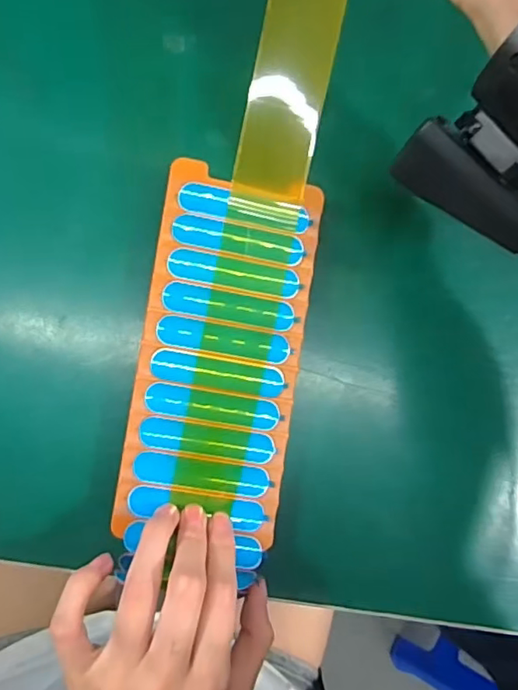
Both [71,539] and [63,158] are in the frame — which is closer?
[71,539]

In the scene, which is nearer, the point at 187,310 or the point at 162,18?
the point at 187,310

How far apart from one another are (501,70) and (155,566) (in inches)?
8.76

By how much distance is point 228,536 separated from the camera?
9.47 inches

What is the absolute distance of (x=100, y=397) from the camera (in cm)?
26.0

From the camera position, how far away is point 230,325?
26.3 centimetres

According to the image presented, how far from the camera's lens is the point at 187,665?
0.667 feet

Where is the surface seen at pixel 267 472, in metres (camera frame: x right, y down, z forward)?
(0.004, 0.060, 0.259)

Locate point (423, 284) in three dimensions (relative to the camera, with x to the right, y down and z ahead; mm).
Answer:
(87, -31, 308)

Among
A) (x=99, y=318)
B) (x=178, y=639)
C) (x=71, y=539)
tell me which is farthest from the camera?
(x=99, y=318)

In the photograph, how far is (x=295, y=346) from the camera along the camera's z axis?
0.881 feet

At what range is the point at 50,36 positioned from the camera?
0.910 ft

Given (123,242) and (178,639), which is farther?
(123,242)

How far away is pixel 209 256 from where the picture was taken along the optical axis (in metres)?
0.264

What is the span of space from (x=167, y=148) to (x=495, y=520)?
0.841ft

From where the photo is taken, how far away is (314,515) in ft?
0.908

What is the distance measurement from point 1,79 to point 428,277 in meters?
0.234

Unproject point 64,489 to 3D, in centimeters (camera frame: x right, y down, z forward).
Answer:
(-9.0, 6.7, 24.7)

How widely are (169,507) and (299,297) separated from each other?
0.378 ft

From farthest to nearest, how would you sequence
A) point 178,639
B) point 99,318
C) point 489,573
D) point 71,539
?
point 489,573, point 99,318, point 71,539, point 178,639

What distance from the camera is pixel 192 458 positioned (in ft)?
0.807

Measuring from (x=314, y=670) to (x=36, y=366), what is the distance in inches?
16.09
